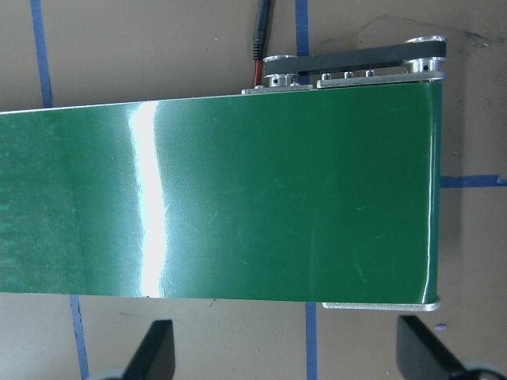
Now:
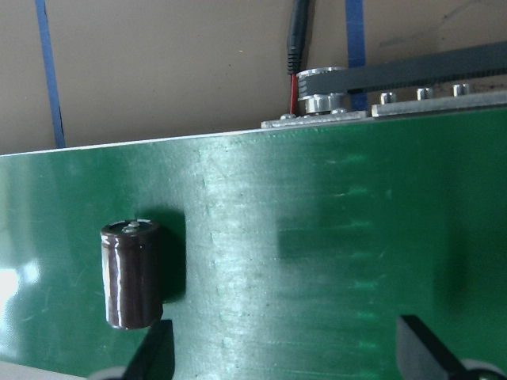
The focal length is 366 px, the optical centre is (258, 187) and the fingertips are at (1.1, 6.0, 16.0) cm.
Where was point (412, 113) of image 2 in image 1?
[341, 86]
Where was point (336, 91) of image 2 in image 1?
[290, 72]
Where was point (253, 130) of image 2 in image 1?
[237, 95]
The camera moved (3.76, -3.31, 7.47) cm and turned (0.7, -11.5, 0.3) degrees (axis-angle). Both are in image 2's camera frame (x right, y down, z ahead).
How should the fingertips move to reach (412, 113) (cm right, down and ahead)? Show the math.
Same point in image 1: (341, 86)
Lens distortion: small
Without the rotation = (341, 86) rotated by (-0.7, 11.5, -0.3) degrees = (422, 83)
Shift in y = 83 - 113 = -30 px
Pixels from centre = 83 - 187 = -104 px
Depth = (focal length * move down - pixels from centre * move ahead) / shift = (366 * (-3.31) - (-104) * 7.47) / (-30) = (-1211.46 - (-776.88)) / (-30) = -434.58 / (-30) = 14.5 cm
Right of the camera = (x - centre x) * depth / focal length = (412 - 258) * 14.5 / 366 = 6.1 cm
Down from the camera = (y - centre y) * depth / focal length = (113 - 187) * 14.5 / 366 = -2.9 cm
Offset = (right, down, depth) - fingertips = (6.1, -2.9, 14.5) - (1.1, 6.0, 16.0) = (5.0, -8.9, -1.5) cm
Would the fingertips close on that exact spot? no
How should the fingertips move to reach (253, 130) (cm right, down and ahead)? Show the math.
Same point in image 1: (237, 95)
Lens distortion: small
Without the rotation = (237, 95) rotated by (-0.7, 11.5, -0.3) degrees = (310, 99)
Shift in x = 310 - 253 = 57 px
Pixels from centre = 310 - 258 = 52 px
Depth = (focal length * move right - pixels from centre * move ahead) / shift = (366 * 3.76 - 52 * 7.47) / 57 = (1376.16 - 388.44) / 57 = 987.72 / 57 = 17.3 cm
Right of the camera = (x - centre x) * depth / focal length = (253 - 258) * 17.3 / 366 = -0.2 cm
Down from the camera = (y - centre y) * depth / focal length = (130 - 187) * 17.3 / 366 = -2.7 cm
Offset = (right, down, depth) - fingertips = (-0.2, -2.7, 17.3) - (1.1, 6.0, 16.0) = (-1.3, -8.7, 1.3) cm
Would the fingertips close on that exact spot? no
